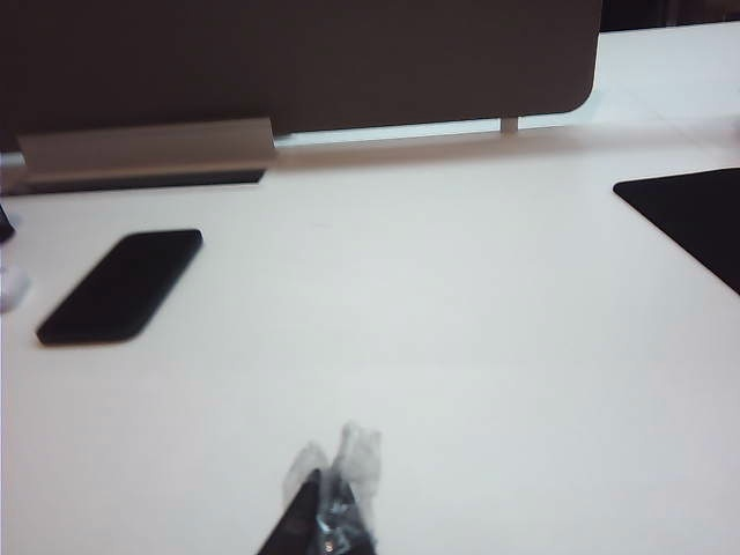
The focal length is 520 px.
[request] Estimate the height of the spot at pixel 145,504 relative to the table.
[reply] Its height is 0.000 m.
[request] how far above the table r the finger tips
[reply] The drop is 0.146 m.
